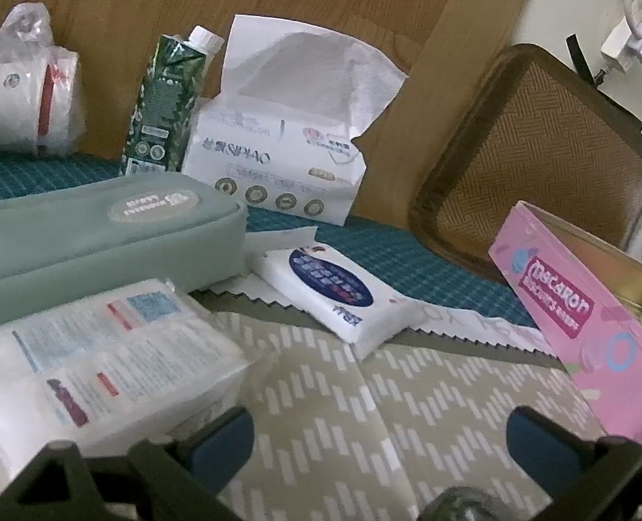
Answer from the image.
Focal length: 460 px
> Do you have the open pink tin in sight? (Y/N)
Y
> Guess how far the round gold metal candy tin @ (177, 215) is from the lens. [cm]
I can't spot any round gold metal candy tin.
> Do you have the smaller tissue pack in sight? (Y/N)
Y
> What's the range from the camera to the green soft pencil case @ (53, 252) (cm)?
15.7 cm
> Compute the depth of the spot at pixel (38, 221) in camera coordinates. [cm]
17.1 cm
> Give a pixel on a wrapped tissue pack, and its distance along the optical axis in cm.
(97, 370), 12.3 cm
